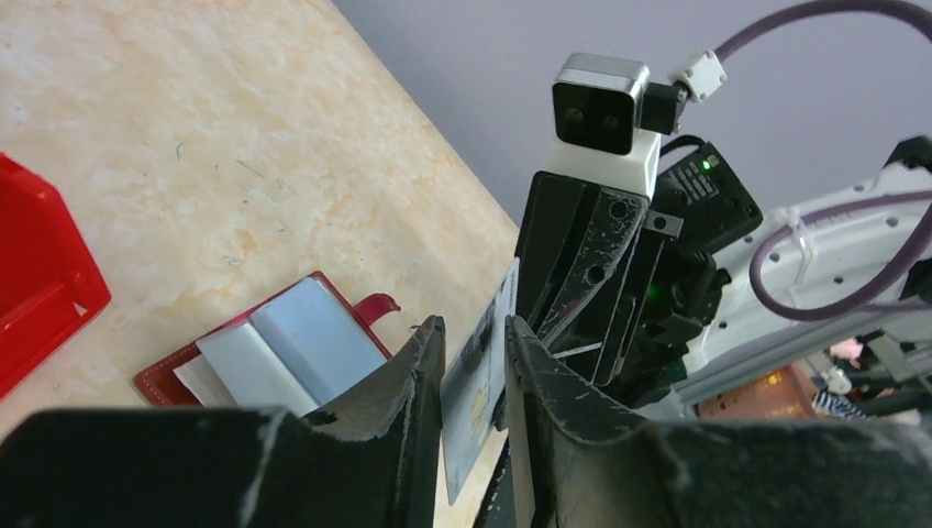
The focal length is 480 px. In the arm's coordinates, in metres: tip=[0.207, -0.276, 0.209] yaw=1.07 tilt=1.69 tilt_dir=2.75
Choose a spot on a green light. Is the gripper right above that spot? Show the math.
Green light: at (705, 165)
Going straight down, the gripper lands at: (219, 517)
Offset right in the image ≈ 0.124 m
Offset up in the image ≈ 0.155 m
Image right, in the arm's axes = (cos(yaw), sin(yaw)) = (cos(1.07), sin(1.07)) = (0.480, 0.877)
Image up, in the arm's axes = (-sin(yaw), cos(yaw)) = (-0.877, 0.480)
Move = offset right × image right + offset up × image up = 0.124 × (0.480, 0.877) + 0.155 × (-0.877, 0.480) = (-0.076, 0.183) m
Target = tip + move = (0.207, -0.276) + (-0.076, 0.183) = (0.131, -0.093) m
Distance to move = √((-0.076)² + 0.183²) = 0.198 m
Lined up (within 0.02 m)? 0.198 ≥ 0.02, so no
